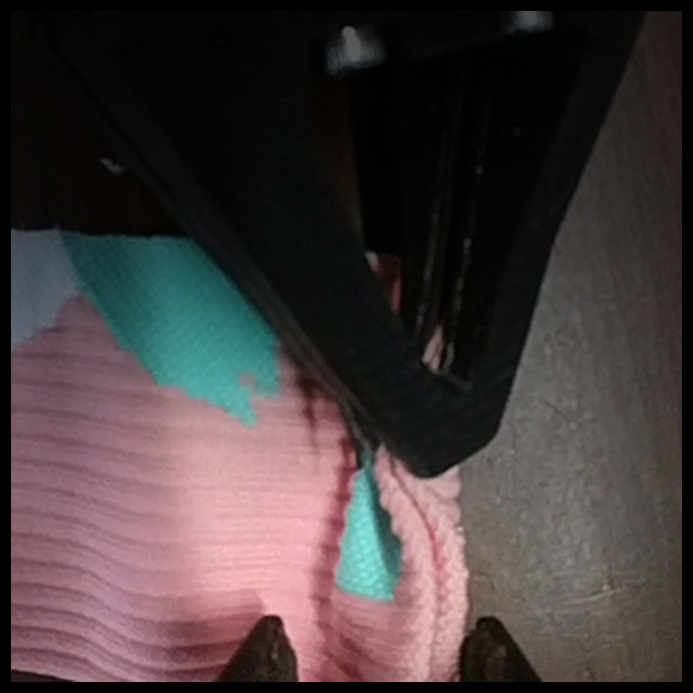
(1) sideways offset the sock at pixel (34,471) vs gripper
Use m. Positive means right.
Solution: -0.061
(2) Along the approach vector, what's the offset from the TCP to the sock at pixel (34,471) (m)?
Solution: 0.016
